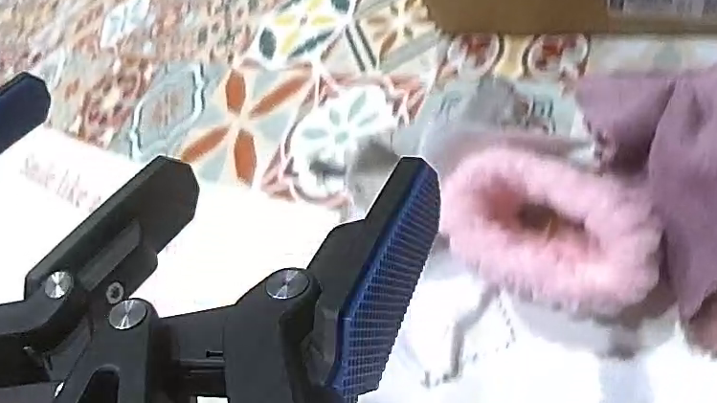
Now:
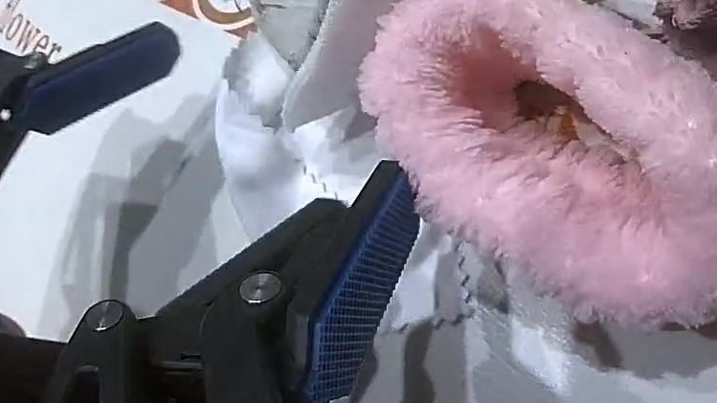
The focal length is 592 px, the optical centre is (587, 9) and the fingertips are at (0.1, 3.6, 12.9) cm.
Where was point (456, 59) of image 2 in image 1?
[485, 197]
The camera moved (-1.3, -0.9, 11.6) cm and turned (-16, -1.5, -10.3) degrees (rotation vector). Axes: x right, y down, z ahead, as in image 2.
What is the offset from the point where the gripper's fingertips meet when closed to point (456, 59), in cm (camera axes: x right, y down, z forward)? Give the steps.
In image 1: (485, 197)
Lens distortion: too large to triangulate
Estimated depth ≈ 11.4 cm
Right of the camera = (x − centre x) × depth ÷ focal length = (456 − 587) × 11.4 ÷ 592 = -2.5 cm
Down from the camera = (y − centre y) × depth ÷ focal length = (59 − 9) × 11.4 ÷ 592 = 1.0 cm
Offset = (right, down, depth) − fingertips = (-2.5, 1.0, 11.4) − (0.1, 3.6, 12.9) = (-2.6, -2.6, -1.5) cm
Would the fingertips close on that exact spot? no
